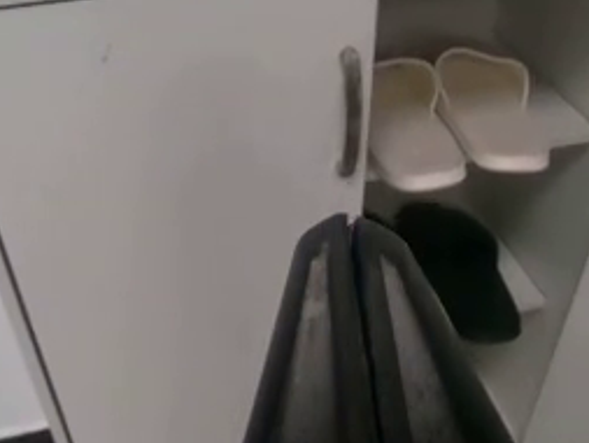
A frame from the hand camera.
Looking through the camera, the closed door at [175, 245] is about 0.47 m away.
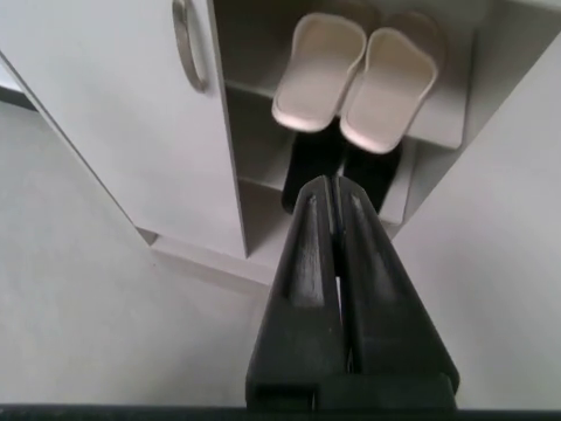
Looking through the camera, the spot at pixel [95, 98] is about 0.53 m away.
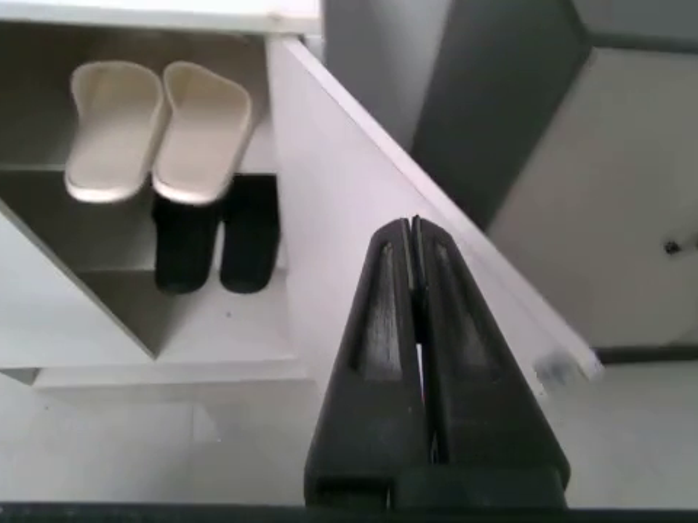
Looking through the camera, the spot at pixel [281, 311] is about 1.00 m away.
